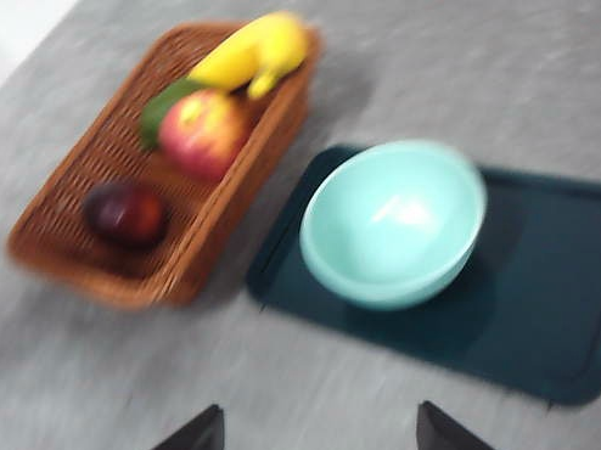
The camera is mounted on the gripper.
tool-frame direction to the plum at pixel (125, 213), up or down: Down.
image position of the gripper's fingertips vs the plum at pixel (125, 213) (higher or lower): Lower.
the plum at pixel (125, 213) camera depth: 0.46m.
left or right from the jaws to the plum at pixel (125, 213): Left.
